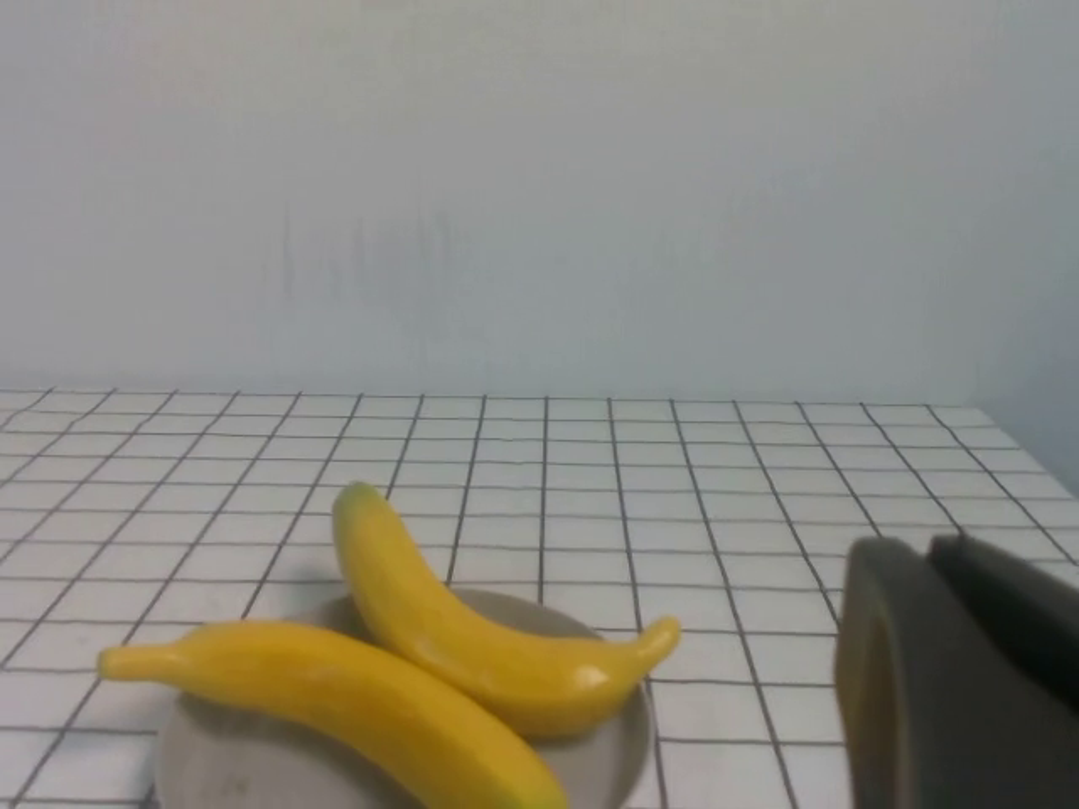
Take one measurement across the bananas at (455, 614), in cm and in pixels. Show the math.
Actual span ≈ 14.2 cm
Edge pixels: (340, 564), (633, 691)
Apparent span = √((633 - 340)² + (691 - 564)²) = 319 px
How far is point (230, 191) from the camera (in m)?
0.714
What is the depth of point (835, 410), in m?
0.783
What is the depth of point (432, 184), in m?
0.712
